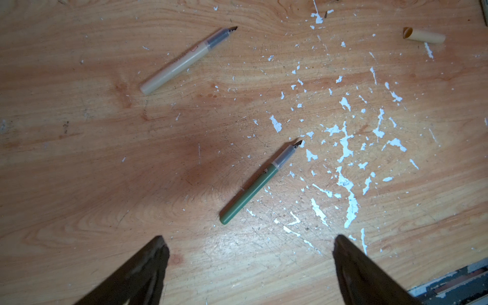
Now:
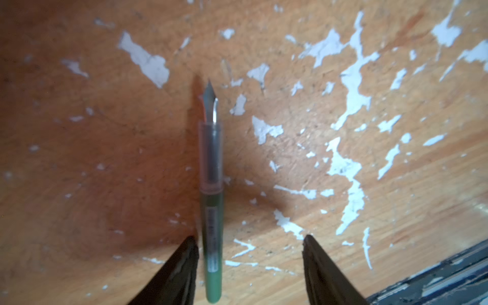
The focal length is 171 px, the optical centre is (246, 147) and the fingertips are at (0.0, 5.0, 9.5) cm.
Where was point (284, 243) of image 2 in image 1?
[315, 224]
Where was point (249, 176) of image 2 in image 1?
[302, 175]
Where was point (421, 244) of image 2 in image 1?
[402, 257]
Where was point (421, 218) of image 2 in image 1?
[395, 232]
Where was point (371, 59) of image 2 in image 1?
[351, 136]
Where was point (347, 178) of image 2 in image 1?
[347, 189]
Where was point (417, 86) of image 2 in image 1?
[372, 151]
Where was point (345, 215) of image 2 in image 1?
[348, 214]
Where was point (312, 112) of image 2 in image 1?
[329, 152]
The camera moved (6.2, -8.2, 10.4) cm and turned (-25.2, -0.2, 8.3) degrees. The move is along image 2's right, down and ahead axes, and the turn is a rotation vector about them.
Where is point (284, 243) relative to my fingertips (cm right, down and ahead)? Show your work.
Same point in image 1: (315, 224)
Lens distortion: small
Without the rotation = (315, 224) rotated by (25.2, 0.2, -8.3) degrees = (315, 135)
Disparity in y = 135 - 243 = -108 px
Pixels from centre = 135 - 147 = -12 px
Depth = (focal length × move down - pixels from centre × move ahead) / disparity = (171 × (-8.2) - (-12) × 10.4) / (-108) = (-1402.2 - (-124.8)) / (-108) = -1277.4 / (-108) = 11.8 cm
Right of the camera ≈ 2.6 cm
Down from the camera ≈ 6.2 cm
From the fingertips = (right, down, depth) - fingertips = (2.6, 6.2, 11.8) - (0.0, 5.0, 9.5) = (2.6, 1.2, 2.3) cm
Between the fingers? no
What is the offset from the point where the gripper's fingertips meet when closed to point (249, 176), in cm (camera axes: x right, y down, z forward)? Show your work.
Same point in image 1: (302, 175)
Lens distortion: small
Without the rotation = (302, 175) rotated by (25.2, 0.2, -8.3) degrees = (303, 90)
Disparity in y = 90 - 176 = -86 px
Pixels from centre = 90 - 147 = -57 px
Depth = (focal length × move down - pixels from centre × move ahead) / disparity = (171 × (-8.2) - (-57) × 10.4) / (-86) = (-1402.2 - (-592.8)) / (-86) = -809.4 / (-86) = 9.4 cm
Right of the camera = (x - centre x) × depth / focal length = (249 - 246) × 9.4 / 171 = 0.2 cm
Down from the camera = (y - centre y) × depth / focal length = (176 - 147) × 9.4 / 171 = 1.6 cm
From the fingertips = (right, down, depth) - fingertips = (0.2, 1.6, 9.4) - (0.0, 5.0, 9.5) = (0.2, -3.4, -0.1) cm
Between the fingers? no
